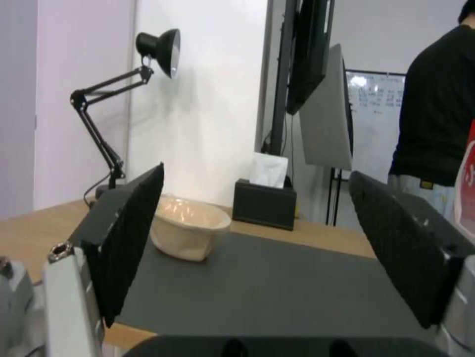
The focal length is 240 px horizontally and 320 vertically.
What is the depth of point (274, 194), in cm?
77.2
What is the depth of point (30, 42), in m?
0.969
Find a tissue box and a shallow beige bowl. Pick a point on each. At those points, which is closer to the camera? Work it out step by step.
Tissue box: at (260, 205), depth: about 77.9 cm
Shallow beige bowl: at (187, 227), depth: about 43.4 cm
Compare the depths: 43.4 < 77.9
Answer: shallow beige bowl
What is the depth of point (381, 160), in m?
2.655
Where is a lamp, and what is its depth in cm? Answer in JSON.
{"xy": [162, 48], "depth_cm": 78.9}
